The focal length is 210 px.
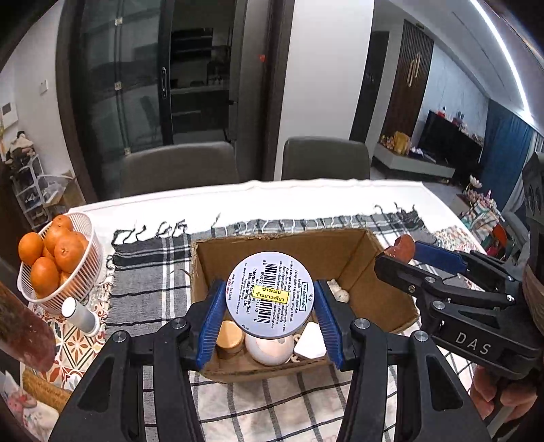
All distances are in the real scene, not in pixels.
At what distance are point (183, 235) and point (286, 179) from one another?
391mm

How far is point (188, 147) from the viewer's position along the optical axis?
53.6 centimetres

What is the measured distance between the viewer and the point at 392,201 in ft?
2.064

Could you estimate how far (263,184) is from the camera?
607mm

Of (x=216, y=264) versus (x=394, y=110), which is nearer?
(x=216, y=264)

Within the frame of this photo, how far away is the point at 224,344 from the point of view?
0.779 ft

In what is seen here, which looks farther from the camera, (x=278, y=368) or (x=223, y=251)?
(x=223, y=251)

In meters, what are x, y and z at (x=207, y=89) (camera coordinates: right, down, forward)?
(-0.908, -2.072, 2.453)

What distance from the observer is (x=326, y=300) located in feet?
0.311

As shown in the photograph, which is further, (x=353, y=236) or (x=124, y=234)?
(x=124, y=234)

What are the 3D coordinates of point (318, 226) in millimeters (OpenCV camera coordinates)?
(116, -10, 493)

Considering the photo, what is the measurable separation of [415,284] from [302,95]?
1.419 m

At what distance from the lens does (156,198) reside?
1.720 ft

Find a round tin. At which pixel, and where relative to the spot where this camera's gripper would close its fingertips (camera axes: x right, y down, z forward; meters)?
[270,294], offset (0.001, -0.001, -0.022)

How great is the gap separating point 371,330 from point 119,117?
1.636 metres

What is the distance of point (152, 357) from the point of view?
0.195ft

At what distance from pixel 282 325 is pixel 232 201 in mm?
466

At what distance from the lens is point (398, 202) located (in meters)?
0.633

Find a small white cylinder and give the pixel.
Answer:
[80,314]
